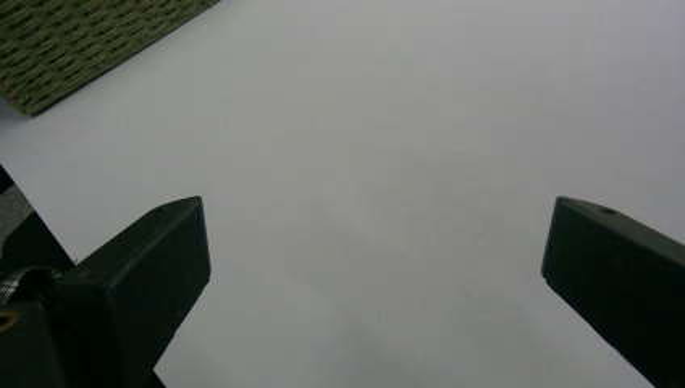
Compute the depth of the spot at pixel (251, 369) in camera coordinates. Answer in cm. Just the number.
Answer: 19
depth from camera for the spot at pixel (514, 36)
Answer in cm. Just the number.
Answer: 31
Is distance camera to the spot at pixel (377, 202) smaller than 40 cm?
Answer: Yes.
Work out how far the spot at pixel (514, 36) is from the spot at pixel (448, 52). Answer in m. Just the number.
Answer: 0.06
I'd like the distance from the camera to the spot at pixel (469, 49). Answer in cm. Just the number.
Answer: 31
